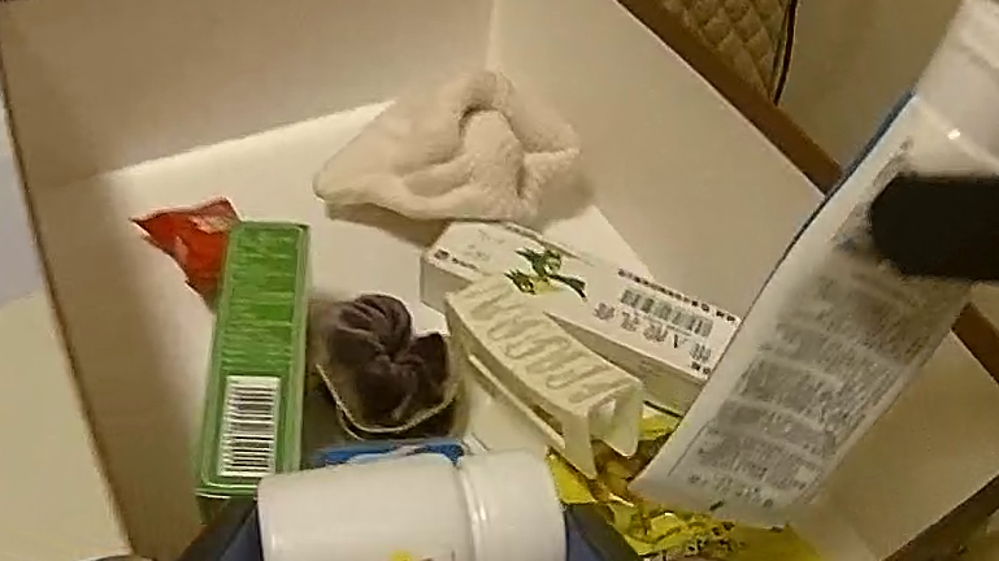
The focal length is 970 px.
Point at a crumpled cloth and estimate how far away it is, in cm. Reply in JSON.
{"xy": [455, 148], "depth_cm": 39.7}
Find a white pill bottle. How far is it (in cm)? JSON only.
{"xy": [409, 538], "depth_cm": 14.1}
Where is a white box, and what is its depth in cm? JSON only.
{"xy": [260, 77], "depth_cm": 44.9}
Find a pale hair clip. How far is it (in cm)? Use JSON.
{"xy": [546, 369], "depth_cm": 33.3}
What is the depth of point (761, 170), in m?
0.340
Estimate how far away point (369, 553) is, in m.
0.140
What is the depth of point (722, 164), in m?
0.361
